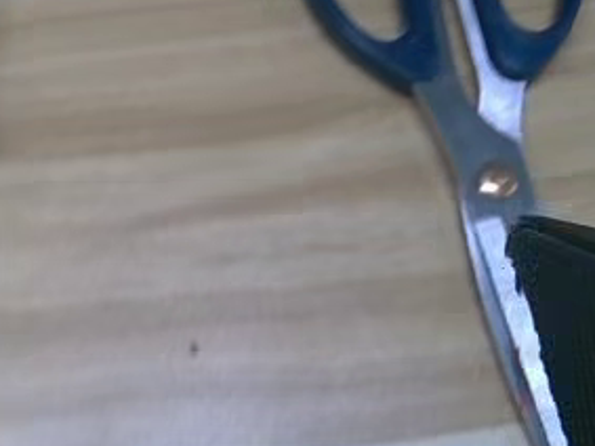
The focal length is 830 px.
Between the dark-blue-handled steel scissors located at (453,9) and the point at (43,383), the one lying at greater depth is the dark-blue-handled steel scissors located at (453,9).
As the crow flies, the dark-blue-handled steel scissors located at (453,9) to the point at (158,352) is 5.0 in.
The camera is separated from the point at (158,87) by 8.8 in.
The z-distance from the camera to the point at (415,150) is 8.9 in.
Depth comparison of the point at (427,19) and the point at (158,352): the farther is the point at (427,19).
When the point at (572,432) and the point at (59,125) are compared by distance to the camera, the closer is the point at (572,432).
The distance of the point at (415,150) from the point at (158,87) is about 2.8 in.
